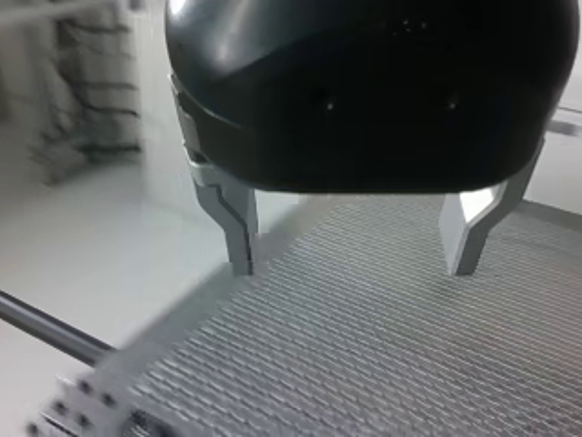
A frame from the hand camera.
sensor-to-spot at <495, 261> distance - 77.0 cm
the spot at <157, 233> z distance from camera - 213.0 cm
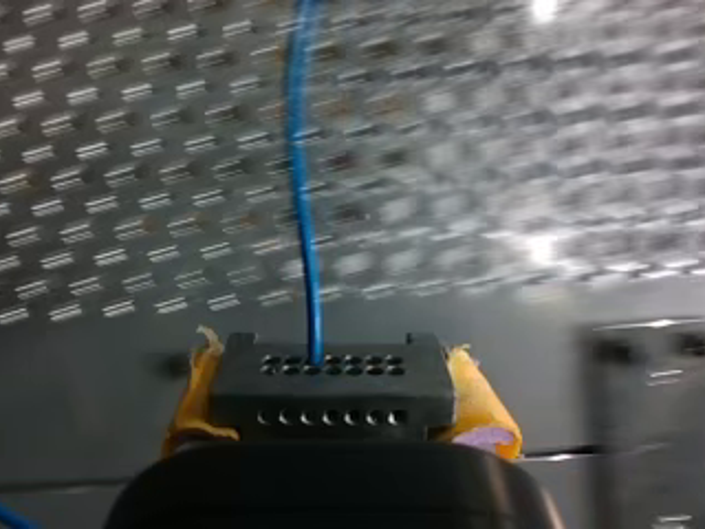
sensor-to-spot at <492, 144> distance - 25.4 cm
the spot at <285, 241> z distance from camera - 25.1 cm
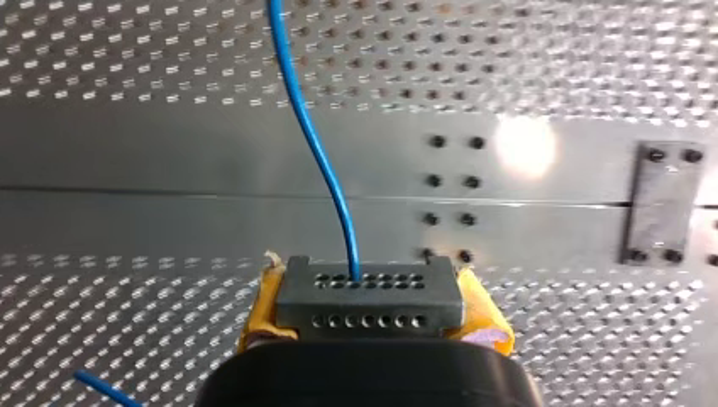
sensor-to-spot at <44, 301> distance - 40.2 cm
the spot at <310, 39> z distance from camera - 37.0 cm
